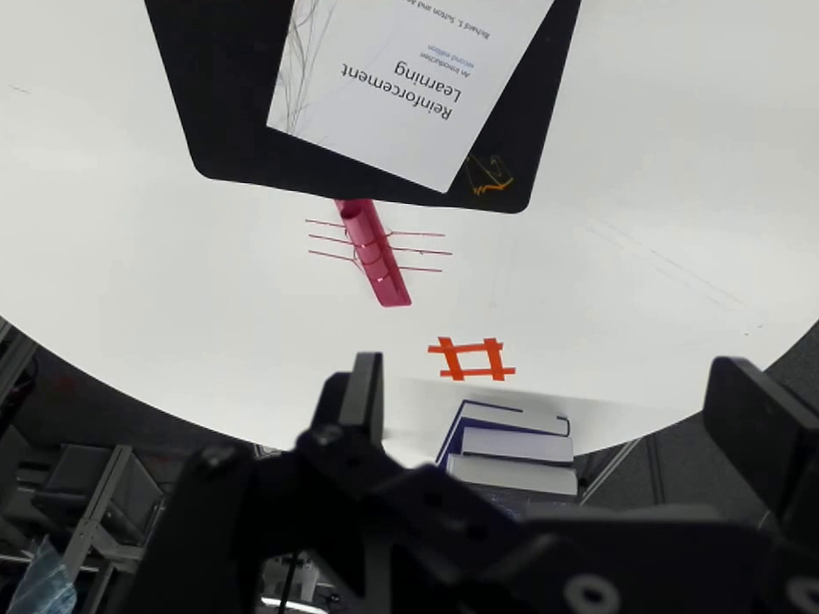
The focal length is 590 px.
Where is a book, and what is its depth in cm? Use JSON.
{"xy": [490, 472], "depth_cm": 97.5}
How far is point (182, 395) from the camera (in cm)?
111.9
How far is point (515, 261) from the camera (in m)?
0.74
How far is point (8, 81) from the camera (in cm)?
61.1
